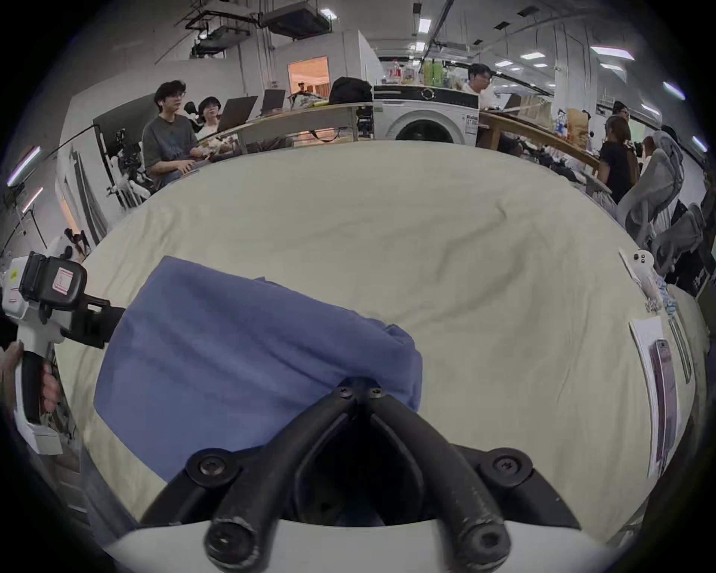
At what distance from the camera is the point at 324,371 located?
0.374ft

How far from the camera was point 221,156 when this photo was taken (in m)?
1.114

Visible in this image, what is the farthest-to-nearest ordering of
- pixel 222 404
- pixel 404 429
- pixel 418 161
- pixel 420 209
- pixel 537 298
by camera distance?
pixel 418 161, pixel 420 209, pixel 537 298, pixel 222 404, pixel 404 429

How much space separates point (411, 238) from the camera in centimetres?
21.6

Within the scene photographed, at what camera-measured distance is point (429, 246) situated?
20.5 centimetres

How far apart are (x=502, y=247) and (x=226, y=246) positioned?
332mm

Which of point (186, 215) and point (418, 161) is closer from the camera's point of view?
point (186, 215)

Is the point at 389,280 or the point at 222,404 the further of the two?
the point at 389,280

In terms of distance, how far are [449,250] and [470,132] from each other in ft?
3.826

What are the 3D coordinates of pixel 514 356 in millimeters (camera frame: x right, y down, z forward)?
(111, 50, 119)

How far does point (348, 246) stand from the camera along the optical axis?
211mm

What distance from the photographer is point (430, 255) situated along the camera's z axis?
0.196 m

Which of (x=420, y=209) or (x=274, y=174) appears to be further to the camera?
(x=274, y=174)

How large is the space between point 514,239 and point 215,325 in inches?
12.53

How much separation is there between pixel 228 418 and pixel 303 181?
395 millimetres

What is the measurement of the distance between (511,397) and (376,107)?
128.0 centimetres

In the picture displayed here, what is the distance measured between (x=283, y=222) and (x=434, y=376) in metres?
0.243

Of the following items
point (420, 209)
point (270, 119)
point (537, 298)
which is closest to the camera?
point (537, 298)

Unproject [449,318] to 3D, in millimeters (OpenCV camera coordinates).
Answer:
(68, 23, 148)

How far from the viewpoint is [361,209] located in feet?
0.867

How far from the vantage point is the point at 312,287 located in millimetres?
177

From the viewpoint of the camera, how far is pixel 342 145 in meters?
0.679

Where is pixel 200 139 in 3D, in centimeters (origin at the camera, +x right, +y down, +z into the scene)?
(-93.4, -87.2, 82.1)
